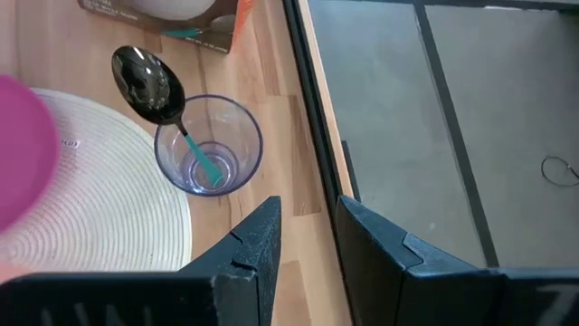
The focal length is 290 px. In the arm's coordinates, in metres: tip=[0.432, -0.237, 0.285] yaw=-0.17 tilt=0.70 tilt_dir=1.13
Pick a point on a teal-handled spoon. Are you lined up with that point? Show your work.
Teal-handled spoon: at (148, 81)
Spot straight below the gripper: (247, 245)
Error right in the picture ~ -0.093 m
Error up in the picture ~ 0.106 m
Picture right, in the arm's axes = (cos(yaw), sin(yaw)) = (cos(-0.17), sin(-0.17)) = (0.986, -0.169)
Picture up, in the arm's axes = (-sin(yaw), cos(yaw)) = (0.169, 0.986)
Move = error right * picture right + error up * picture up = -0.093 * (0.986, -0.169) + 0.106 * (0.169, 0.986) = (-0.074, 0.120) m
Target = tip + move = (0.432, -0.237) + (-0.074, 0.120) = (0.358, -0.117) m
Distance to move = sqrt((-0.074)**2 + 0.120**2) = 0.141 m
Lined up (within 0.02 m)? 0.141 >= 0.02, so no
